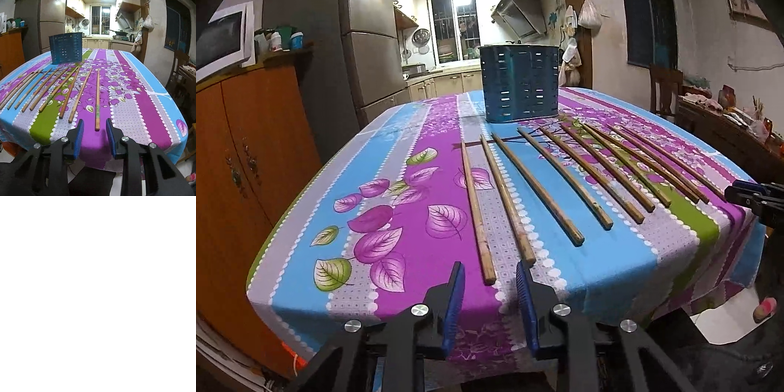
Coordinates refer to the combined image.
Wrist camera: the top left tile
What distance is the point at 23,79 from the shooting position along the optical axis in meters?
0.273

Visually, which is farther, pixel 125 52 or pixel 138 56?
pixel 138 56

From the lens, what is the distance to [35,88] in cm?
22.4

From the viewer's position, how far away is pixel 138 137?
4.94 inches

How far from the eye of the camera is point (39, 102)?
18.0cm

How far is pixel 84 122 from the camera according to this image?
149 millimetres

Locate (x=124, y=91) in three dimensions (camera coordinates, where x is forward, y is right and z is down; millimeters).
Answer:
(222, 65, -15)

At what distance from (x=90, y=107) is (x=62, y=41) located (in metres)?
0.318

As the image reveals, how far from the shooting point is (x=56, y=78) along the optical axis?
257 mm

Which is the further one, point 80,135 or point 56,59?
point 56,59

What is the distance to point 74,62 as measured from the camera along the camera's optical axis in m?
0.382

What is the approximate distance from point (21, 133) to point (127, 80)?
0.992 feet

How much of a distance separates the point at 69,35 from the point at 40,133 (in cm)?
36.1

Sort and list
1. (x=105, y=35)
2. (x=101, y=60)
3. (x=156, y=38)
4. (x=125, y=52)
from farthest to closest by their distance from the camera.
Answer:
(x=105, y=35) → (x=156, y=38) → (x=125, y=52) → (x=101, y=60)

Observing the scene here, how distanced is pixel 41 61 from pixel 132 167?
0.596m

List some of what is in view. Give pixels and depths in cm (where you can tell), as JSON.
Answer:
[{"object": "lit kitchen window", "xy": [101, 19]}, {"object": "striped floral tablecloth", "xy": [132, 105], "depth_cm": 18.4}]

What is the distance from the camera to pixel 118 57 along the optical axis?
19.74 inches

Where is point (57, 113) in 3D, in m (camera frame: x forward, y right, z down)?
(0.160, -0.076, 0.028)
